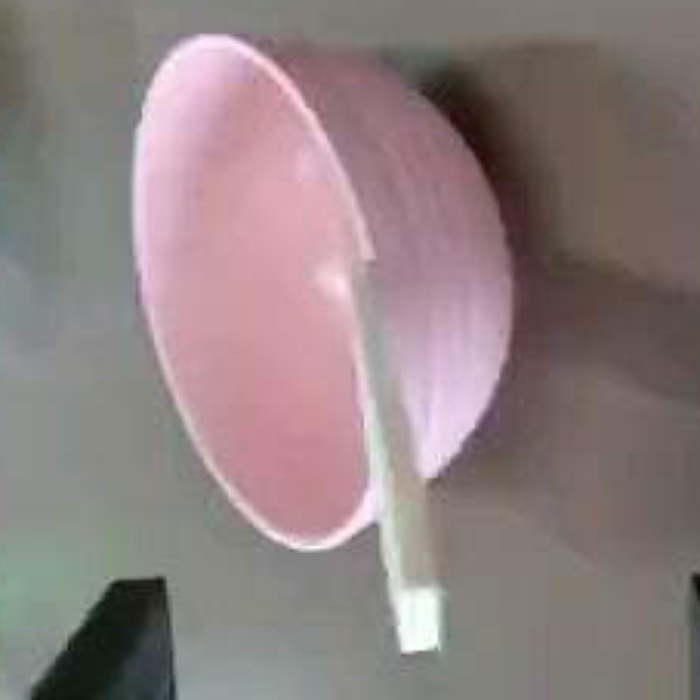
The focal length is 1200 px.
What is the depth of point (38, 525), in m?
0.671
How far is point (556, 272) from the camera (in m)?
0.275
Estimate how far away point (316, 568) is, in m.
0.400
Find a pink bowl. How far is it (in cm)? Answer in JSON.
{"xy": [291, 164], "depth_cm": 31.6}
